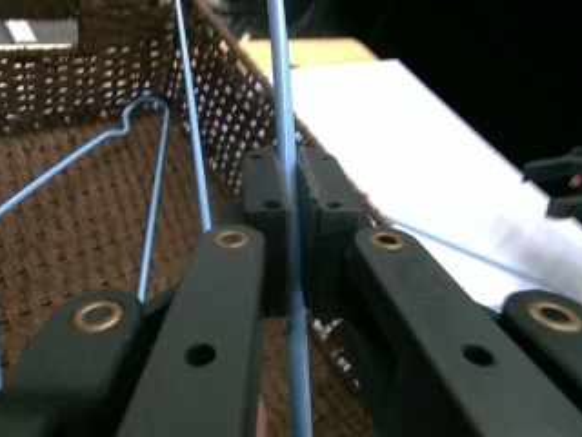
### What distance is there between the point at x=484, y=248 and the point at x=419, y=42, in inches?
approximately 43.0 inches

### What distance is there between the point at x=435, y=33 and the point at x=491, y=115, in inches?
approximately 13.8 inches

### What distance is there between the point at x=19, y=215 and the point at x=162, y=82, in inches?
approximately 7.3 inches

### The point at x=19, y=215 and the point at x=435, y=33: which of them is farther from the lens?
the point at x=435, y=33

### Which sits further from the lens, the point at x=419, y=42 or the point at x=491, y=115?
the point at x=419, y=42

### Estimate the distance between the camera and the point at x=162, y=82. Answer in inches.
approximately 14.9 inches

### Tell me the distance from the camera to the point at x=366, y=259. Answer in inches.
approximately 3.0 inches

